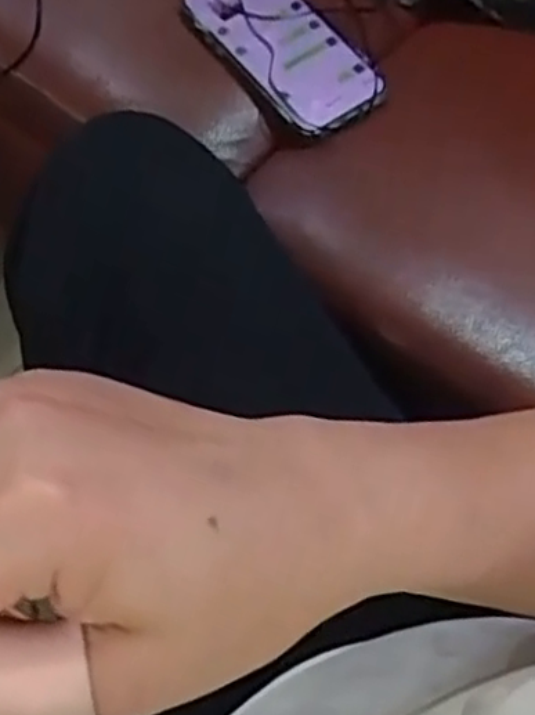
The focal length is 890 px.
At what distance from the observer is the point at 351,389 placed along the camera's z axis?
53.3cm

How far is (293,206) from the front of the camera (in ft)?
2.171

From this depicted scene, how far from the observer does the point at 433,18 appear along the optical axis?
2.437 feet

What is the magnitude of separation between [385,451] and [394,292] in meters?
0.325

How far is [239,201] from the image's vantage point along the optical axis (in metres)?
0.542

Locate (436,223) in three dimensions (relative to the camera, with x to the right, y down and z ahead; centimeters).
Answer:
(12.0, -9.6, 66.4)

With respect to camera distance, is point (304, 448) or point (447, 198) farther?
point (447, 198)

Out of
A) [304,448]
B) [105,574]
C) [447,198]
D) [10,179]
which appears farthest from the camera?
[10,179]

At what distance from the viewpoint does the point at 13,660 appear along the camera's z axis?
0.182 meters

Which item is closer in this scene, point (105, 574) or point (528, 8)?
point (105, 574)

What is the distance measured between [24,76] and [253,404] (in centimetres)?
33.6

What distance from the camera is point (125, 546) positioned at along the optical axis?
17.7 cm

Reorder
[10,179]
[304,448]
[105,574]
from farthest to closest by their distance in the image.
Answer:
1. [10,179]
2. [304,448]
3. [105,574]

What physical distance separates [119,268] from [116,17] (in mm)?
268

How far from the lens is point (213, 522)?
18.7cm

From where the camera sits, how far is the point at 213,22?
2.229 ft

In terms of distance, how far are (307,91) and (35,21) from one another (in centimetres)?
22.8

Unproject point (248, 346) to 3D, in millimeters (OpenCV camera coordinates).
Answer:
(-13, -6, 540)

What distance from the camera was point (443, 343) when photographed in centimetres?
56.3

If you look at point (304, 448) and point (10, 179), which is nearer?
point (304, 448)

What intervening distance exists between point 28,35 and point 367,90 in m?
0.266

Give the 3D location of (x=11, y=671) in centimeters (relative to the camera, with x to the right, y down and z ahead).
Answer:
(-5.4, 6.6, 18.1)

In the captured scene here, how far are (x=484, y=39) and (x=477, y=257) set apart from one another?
0.673ft
